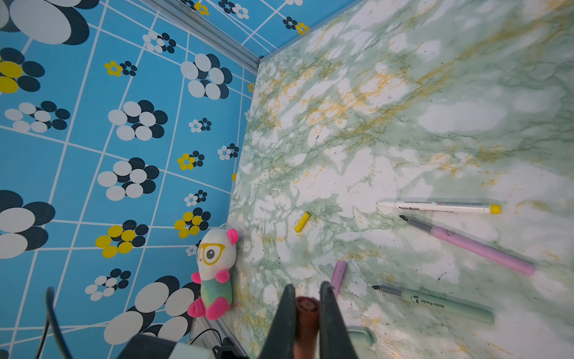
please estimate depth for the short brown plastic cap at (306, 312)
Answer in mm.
77 mm.
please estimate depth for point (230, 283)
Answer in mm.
522 mm.
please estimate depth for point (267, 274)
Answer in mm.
442 mm.
